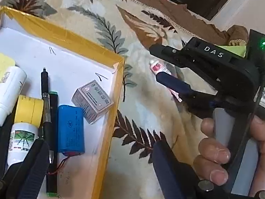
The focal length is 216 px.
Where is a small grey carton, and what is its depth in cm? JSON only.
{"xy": [92, 97], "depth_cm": 29.0}
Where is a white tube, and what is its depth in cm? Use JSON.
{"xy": [4, 101], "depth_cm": 23.4}
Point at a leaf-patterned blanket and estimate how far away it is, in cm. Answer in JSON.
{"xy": [138, 129], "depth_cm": 34.5}
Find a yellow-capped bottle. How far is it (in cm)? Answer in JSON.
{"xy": [23, 126], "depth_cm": 23.3}
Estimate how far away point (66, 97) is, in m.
0.316
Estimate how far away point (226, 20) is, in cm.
111.6
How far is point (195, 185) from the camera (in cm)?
7.7
